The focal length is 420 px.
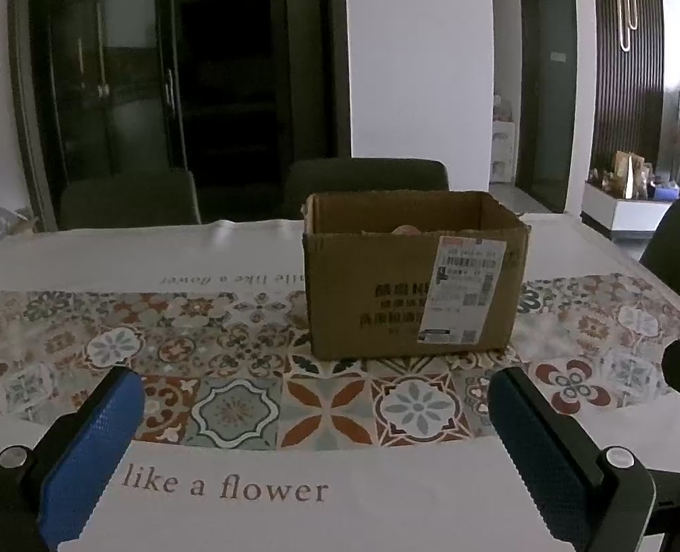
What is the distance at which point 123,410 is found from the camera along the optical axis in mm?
94

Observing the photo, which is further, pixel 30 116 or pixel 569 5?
pixel 569 5

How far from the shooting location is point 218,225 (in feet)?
2.822

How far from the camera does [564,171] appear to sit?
2.880 m

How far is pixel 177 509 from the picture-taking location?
28.9 centimetres

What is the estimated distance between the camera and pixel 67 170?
1701 millimetres

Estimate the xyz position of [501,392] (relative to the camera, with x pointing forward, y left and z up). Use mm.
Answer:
(106, -44, -32)

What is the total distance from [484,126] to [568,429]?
1.738 meters

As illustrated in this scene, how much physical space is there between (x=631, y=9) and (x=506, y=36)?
1552 mm

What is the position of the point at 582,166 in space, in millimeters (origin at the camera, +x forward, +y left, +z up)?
(2530, -1730, 749)

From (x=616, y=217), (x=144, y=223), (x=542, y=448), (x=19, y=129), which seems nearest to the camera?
(x=542, y=448)

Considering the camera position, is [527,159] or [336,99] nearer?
[336,99]

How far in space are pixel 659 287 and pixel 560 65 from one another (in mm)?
2997

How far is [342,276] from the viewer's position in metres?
0.414

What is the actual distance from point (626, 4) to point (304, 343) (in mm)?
2970

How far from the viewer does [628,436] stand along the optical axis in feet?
1.074

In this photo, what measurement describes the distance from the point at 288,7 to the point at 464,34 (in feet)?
2.416

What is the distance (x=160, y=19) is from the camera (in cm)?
140.1

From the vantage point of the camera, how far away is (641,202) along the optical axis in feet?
6.918

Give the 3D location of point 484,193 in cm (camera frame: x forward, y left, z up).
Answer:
(52.1, -19.2, 10.7)

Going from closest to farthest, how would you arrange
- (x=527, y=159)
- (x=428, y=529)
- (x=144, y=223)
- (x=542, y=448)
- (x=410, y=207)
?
(x=542, y=448), (x=428, y=529), (x=410, y=207), (x=144, y=223), (x=527, y=159)

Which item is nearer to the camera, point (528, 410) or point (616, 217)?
point (528, 410)

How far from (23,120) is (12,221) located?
50.5 cm
